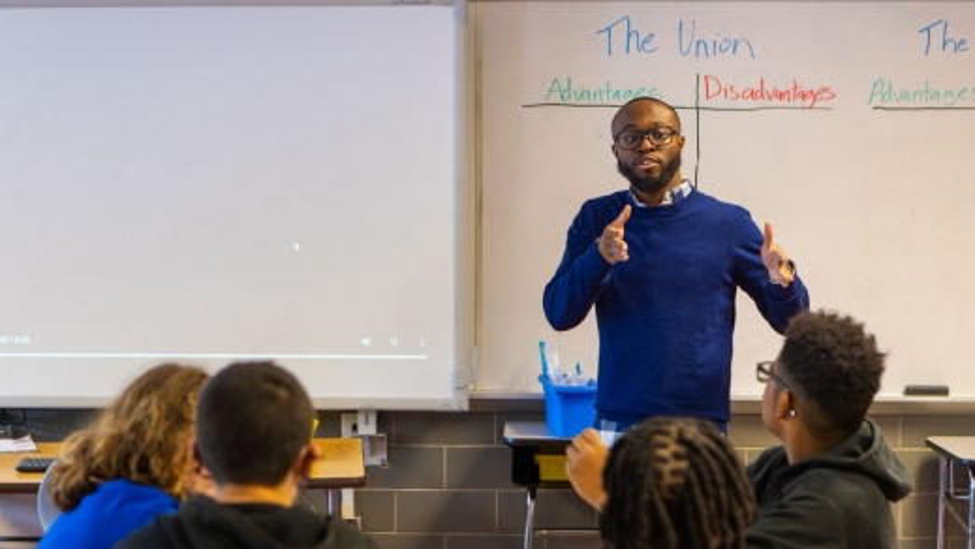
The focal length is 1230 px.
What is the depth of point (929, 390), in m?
4.14
